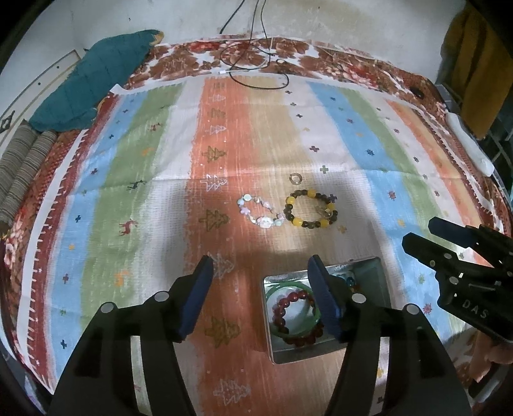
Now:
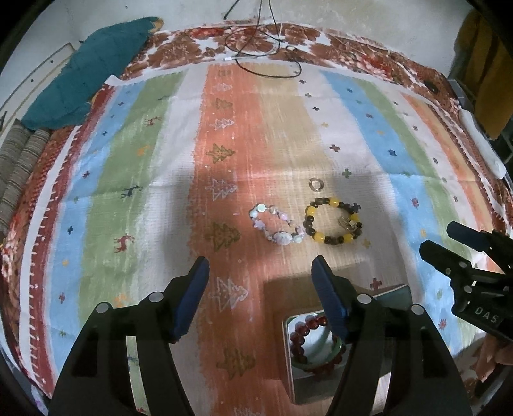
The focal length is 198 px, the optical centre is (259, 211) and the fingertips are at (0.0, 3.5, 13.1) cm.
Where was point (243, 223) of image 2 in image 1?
[231, 209]
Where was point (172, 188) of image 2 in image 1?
[172, 182]
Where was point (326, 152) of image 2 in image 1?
[306, 152]
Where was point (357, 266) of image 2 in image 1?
[334, 248]
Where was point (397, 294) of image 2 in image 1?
[369, 269]
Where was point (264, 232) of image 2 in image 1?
[249, 217]
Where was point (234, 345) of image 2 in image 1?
[221, 313]
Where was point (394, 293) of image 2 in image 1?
[366, 268]
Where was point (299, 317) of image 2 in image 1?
[281, 290]
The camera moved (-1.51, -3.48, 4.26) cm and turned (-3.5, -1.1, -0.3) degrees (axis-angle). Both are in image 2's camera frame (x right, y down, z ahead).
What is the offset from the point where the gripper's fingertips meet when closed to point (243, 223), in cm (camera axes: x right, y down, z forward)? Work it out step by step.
Match in image 1: (231, 209)
Lens distortion: small
Without the rotation = (231, 209) rotated by (3.5, 1.1, 0.3) degrees = (235, 197)
Shift in y = 197 - 223 = -26 px
Pixels from centre = 197 - 211 = -14 px
Depth = (focal length · move down - pixels from centre · move ahead) / shift = (198 · (-3.48) - (-14) · 4.26) / (-26) = (-689.04 - (-59.64)) / (-26) = -629.4 / (-26) = 24.2 cm
Right of the camera = (x - centre x) · depth / focal length = (243 - 259) · 24.2 / 198 = -2.0 cm
Down from the camera = (y - centre y) · depth / focal length = (223 - 211) · 24.2 / 198 = 1.5 cm
Offset = (right, down, depth) - fingertips = (-2.0, 1.5, 24.2) - (0.0, 3.5, 13.1) = (-2.0, -2.0, 11.1) cm
Would the fingertips close on that exact spot? no
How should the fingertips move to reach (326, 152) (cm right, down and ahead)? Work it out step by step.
Match in image 1: (306, 152)
Lens distortion: too large to triangulate
Depth ≈ 30.4 cm
Right of the camera ≈ 11.0 cm
Down from the camera ≈ -9.7 cm
Offset = (right, down, depth) - fingertips = (11.0, -9.7, 30.4) - (0.0, 3.5, 13.1) = (11.0, -13.2, 17.3) cm
Would the fingertips close on that exact spot? no
